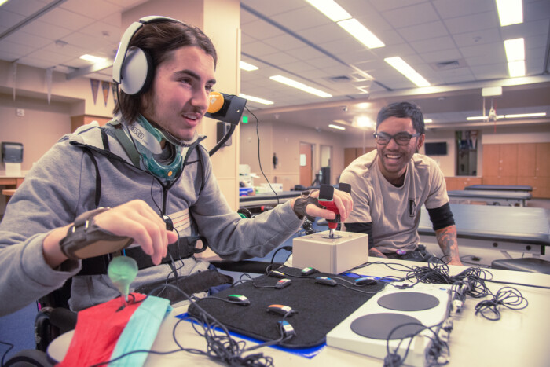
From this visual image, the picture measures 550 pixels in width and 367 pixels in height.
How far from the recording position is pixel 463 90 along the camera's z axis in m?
7.35

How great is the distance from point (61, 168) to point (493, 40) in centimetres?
579

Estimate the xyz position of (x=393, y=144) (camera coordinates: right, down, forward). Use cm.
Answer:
(56, -18, 166)

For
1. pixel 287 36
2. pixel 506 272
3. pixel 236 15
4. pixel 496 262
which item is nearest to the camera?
pixel 506 272

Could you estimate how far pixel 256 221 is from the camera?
3.83 ft

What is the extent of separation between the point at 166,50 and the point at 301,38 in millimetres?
4390

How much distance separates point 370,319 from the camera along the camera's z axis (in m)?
0.64

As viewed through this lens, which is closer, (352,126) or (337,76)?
(337,76)

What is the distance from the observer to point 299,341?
1.94ft

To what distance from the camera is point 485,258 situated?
82.5 inches

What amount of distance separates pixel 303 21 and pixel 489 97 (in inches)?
229

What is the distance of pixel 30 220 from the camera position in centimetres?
71

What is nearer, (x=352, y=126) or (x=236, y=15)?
(x=236, y=15)

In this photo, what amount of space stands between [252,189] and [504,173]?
11809 millimetres

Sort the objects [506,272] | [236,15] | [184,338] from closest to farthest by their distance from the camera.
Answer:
[184,338]
[506,272]
[236,15]

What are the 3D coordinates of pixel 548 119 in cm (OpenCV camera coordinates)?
(905, -210, 1149)

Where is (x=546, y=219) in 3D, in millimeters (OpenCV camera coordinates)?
(2155, 287, 2760)

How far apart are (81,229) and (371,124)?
8.88 meters

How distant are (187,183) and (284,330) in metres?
0.65

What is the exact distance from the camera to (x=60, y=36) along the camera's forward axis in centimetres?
499

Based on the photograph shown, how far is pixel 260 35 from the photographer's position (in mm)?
4805

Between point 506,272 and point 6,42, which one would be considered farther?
point 6,42

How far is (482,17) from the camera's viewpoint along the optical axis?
4234 millimetres
